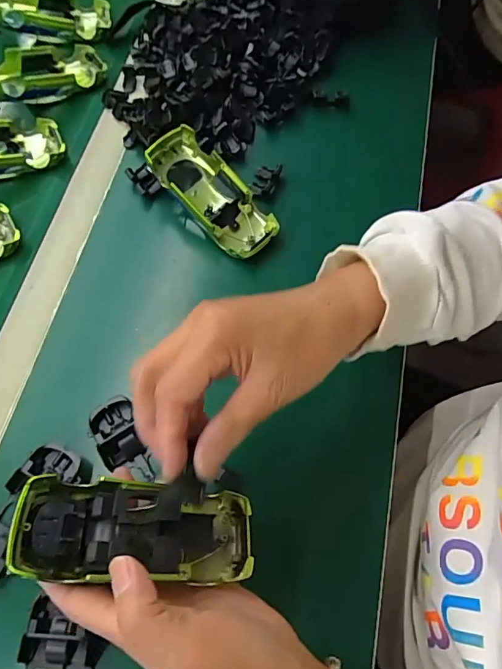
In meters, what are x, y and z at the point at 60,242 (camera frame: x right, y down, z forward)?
(-0.180, -0.083, 0.416)

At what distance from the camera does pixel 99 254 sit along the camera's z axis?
418mm

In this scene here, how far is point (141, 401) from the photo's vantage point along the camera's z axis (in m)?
0.24

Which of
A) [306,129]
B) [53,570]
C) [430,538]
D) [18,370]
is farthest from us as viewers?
[306,129]

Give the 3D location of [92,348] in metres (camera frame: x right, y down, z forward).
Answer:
(-0.137, 0.015, 0.377)

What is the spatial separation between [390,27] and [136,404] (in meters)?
0.54

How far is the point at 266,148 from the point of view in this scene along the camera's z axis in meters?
0.48

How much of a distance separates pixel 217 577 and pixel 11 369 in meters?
0.24

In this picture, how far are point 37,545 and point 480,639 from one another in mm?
256

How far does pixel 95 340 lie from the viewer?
379mm

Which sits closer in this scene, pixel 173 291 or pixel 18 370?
pixel 18 370

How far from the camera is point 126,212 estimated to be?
0.45 metres

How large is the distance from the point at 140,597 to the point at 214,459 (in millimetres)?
72

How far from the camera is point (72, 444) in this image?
352 millimetres

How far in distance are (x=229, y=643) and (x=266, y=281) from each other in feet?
0.96

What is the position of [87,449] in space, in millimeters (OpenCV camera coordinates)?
(-134, 95, 352)

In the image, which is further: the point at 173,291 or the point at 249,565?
the point at 173,291

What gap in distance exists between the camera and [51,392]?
36.2 cm

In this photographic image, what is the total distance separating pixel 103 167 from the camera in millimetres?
462

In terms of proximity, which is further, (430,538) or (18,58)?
(18,58)

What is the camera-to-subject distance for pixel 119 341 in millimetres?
382

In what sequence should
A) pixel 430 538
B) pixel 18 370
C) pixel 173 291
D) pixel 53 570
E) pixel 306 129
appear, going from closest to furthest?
pixel 53 570 → pixel 430 538 → pixel 18 370 → pixel 173 291 → pixel 306 129

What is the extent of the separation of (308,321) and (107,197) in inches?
11.77
